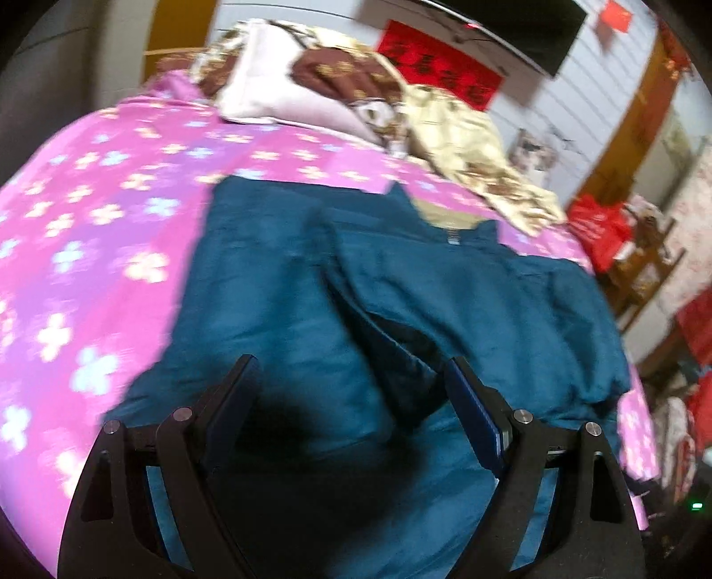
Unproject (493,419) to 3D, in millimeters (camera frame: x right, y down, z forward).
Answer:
(43, 39, 69)

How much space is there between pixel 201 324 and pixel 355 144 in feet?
1.707

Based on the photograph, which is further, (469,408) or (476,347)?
(476,347)

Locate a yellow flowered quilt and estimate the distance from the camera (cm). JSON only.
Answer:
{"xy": [472, 143], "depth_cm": 74.6}

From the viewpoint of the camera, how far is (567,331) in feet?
0.640

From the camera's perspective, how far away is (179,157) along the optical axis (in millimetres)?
302

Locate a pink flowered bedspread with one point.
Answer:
(89, 213)

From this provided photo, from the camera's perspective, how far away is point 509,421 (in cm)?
6.8

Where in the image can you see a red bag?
[601, 226]

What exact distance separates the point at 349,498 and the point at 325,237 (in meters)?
0.178

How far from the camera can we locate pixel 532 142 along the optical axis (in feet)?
2.783

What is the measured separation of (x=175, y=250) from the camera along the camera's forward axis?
207mm

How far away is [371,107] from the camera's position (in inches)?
20.55

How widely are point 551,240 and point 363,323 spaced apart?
2.507 feet

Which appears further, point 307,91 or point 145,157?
point 307,91

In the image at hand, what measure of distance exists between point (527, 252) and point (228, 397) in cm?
59.1

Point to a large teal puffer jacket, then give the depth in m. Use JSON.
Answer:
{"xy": [285, 285], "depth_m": 0.169}

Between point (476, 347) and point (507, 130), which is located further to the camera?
point (507, 130)

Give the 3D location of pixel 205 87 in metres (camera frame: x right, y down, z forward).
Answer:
(-0.386, -0.534, 0.491)

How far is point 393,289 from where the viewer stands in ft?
0.548

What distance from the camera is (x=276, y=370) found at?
0.460 feet
